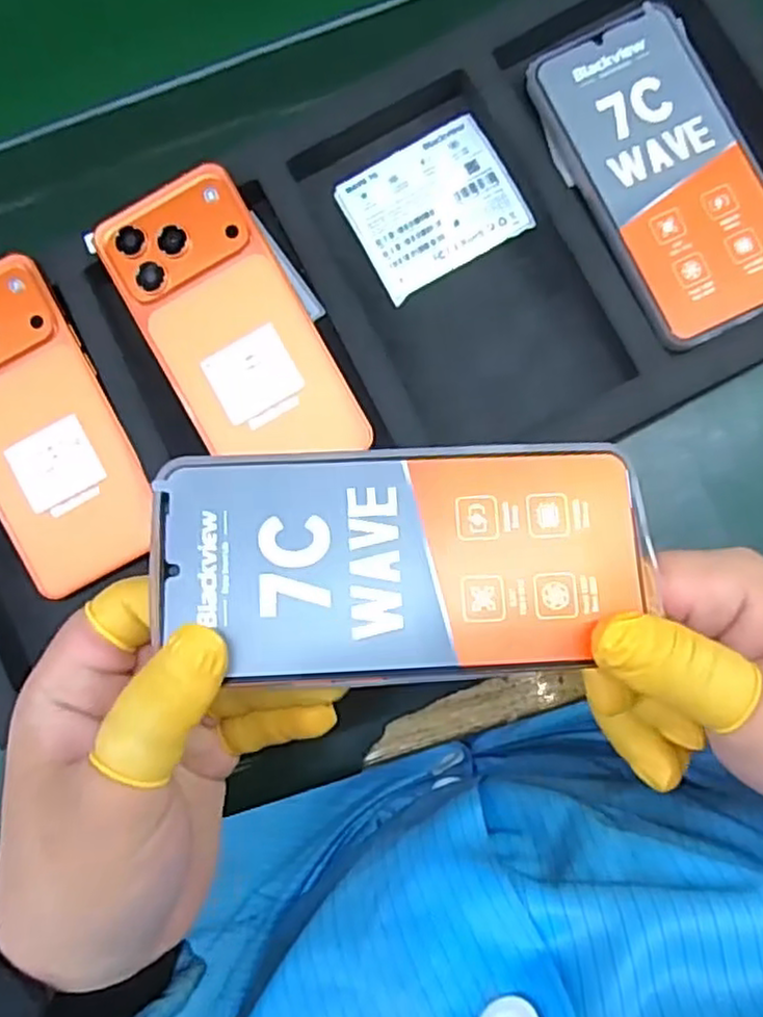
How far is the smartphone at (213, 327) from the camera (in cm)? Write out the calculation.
Opposite edges: (160, 188), (311, 452)
Actual size parallel to the image plane ≈ 15.0 cm
Apparent size = √((311 - 160)² + (452 - 188)²) = 304 px
Focal length ≈ 720 px
Depth = focal length × actual size / apparent size = 720 × 15.0 / 304 = 35.5 cm
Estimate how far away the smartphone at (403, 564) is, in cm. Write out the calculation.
Opposite edges: (151, 577), (654, 557)
Actual size parallel to the image plane ≈ 17.0 cm
Apparent size = √((654 - 151)² + (577 - 557)²) = 503 px
Depth = focal length × actual size / apparent size = 720 × 17.0 / 503 = 24.3 cm
